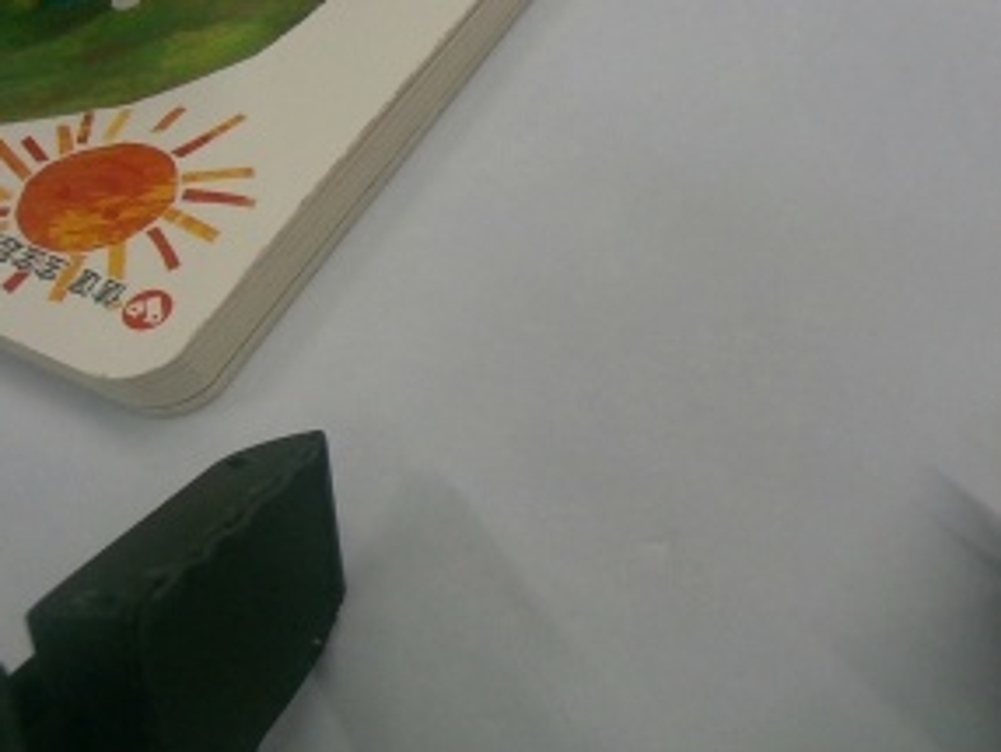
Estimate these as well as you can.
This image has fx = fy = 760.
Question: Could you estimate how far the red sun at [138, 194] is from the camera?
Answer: 11.2 centimetres.

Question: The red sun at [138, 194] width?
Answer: It's about 2.2 centimetres across.

